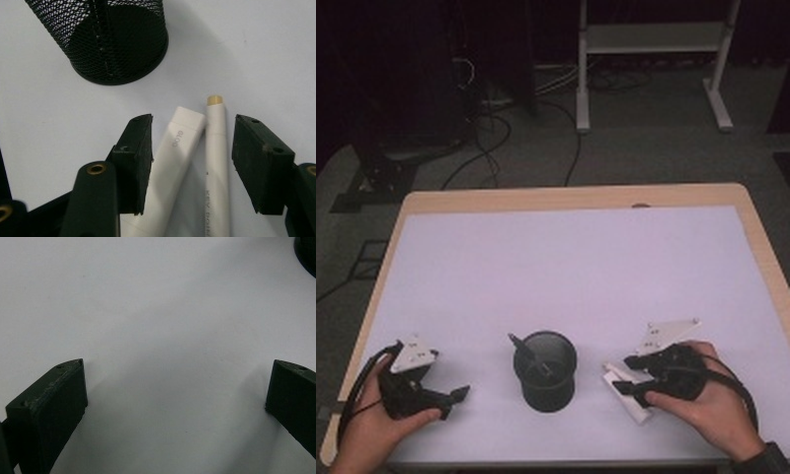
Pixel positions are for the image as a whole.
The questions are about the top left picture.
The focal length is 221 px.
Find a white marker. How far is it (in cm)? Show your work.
Location: (216, 160)
Edges: (206, 166), (227, 166)
Size in the image = 227 - 206 = 21 px
True size ~ 1.2 cm
Distance from the camera = focal length * true size / size in the image = 221 * 1.2 / 21 = 12.6 cm
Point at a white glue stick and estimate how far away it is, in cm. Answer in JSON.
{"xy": [175, 156], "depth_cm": 12.1}
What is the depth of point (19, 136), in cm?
15.4
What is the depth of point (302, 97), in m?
0.153
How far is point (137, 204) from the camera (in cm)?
7.3
